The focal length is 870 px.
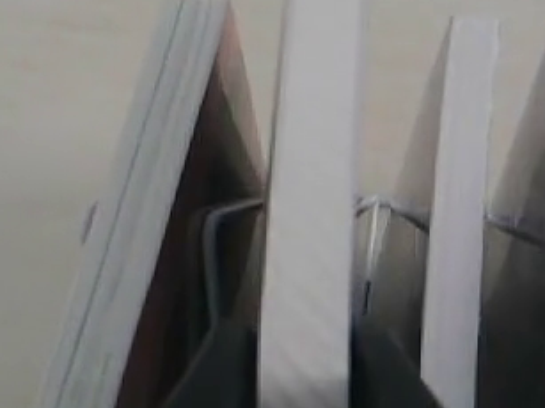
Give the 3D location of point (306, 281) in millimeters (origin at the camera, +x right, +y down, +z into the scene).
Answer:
(4, 9, 108)

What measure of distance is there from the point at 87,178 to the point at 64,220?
0.025 m

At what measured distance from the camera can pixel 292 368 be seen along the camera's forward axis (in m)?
0.103

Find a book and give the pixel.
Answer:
[332,27]

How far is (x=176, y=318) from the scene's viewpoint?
0.207m

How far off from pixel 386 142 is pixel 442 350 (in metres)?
0.267

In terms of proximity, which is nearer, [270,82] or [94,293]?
[94,293]

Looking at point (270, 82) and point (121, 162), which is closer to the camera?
point (121, 162)

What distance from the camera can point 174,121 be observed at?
0.204m

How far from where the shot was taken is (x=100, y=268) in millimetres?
189

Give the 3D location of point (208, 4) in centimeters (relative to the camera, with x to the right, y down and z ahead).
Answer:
(-1.6, -5.1, 21.9)

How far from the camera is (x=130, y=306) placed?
185 millimetres

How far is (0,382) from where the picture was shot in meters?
0.400

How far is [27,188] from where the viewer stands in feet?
1.455

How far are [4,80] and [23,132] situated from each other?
3.7 centimetres

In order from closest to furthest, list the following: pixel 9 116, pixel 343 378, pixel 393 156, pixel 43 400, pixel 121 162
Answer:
pixel 343 378 → pixel 43 400 → pixel 121 162 → pixel 393 156 → pixel 9 116

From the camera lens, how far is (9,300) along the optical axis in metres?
0.417

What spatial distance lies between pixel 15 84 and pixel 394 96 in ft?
0.667
